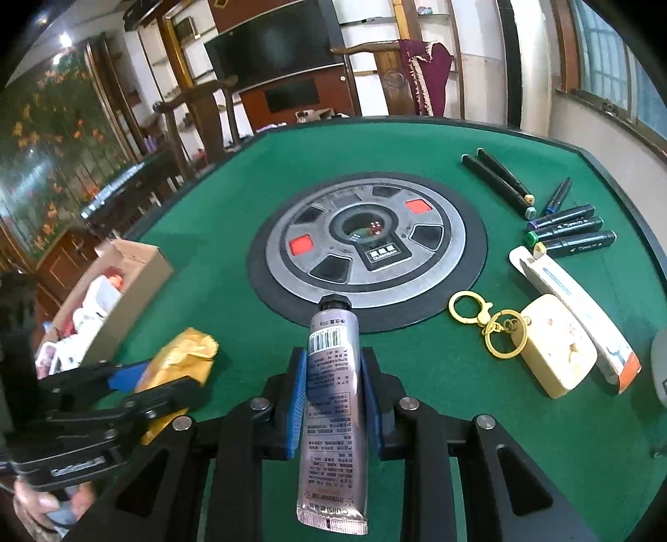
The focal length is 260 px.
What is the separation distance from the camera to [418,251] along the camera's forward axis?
0.201 m

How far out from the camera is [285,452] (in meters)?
0.065

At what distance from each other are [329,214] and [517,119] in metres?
1.780

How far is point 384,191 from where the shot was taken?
0.270 m

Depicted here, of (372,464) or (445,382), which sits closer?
(372,464)

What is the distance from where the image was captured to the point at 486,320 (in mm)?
143

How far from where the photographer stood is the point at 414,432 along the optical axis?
66 millimetres

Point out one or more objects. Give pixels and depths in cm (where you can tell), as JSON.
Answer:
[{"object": "gold keyring", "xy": [483, 320]}, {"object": "silver tube", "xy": [334, 396], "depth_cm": 9.9}]

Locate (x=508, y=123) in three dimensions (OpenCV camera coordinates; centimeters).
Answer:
(119.7, -110.3, 112.9)

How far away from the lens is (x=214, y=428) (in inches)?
2.76

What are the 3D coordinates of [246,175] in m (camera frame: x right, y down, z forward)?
(-0.149, -0.203, 0.412)

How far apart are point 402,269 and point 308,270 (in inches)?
3.00

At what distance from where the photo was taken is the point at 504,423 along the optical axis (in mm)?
105

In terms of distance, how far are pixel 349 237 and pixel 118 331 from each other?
0.857 feet

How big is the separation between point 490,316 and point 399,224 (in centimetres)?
12.1

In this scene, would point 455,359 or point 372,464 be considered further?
point 455,359

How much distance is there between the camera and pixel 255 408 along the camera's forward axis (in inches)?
2.98

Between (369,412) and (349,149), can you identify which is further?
(349,149)
